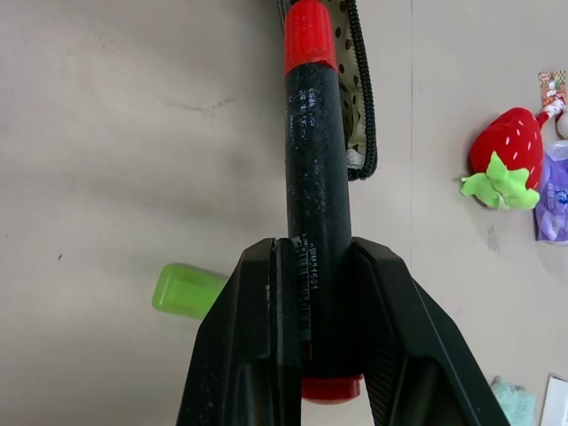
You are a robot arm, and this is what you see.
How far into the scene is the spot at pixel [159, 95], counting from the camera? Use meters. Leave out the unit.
0.196
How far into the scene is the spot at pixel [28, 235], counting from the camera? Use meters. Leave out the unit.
0.162
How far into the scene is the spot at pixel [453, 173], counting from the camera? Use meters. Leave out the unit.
0.356
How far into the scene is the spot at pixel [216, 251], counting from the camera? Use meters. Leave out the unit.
0.212
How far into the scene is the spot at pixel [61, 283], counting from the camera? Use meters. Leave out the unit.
0.168
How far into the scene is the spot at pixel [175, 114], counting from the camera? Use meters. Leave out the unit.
0.201
